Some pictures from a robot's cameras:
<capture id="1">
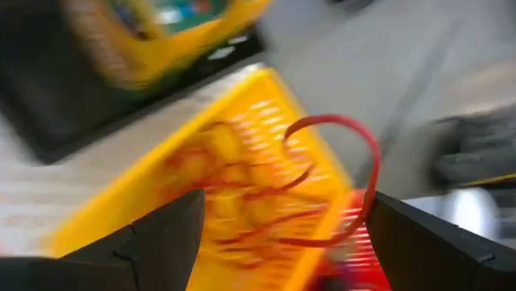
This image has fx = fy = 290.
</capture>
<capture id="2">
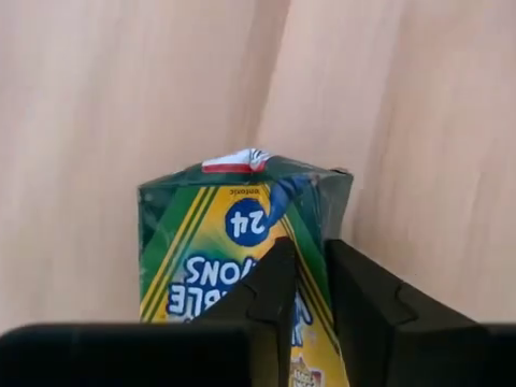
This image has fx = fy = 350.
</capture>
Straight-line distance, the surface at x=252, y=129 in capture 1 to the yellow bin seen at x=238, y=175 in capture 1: 3.7 centimetres.
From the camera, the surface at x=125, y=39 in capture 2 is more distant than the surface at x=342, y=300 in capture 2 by 5.8 centimetres.
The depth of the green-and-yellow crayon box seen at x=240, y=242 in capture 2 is 10.0 centimetres.
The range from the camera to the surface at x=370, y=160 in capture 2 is 13.5 centimetres.
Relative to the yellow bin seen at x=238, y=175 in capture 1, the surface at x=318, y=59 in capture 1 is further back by 167.2 centimetres.
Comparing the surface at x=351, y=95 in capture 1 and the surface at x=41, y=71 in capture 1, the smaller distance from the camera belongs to the surface at x=41, y=71 in capture 1.
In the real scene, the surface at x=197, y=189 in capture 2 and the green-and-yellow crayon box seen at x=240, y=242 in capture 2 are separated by 2.0 centimetres, point to point.
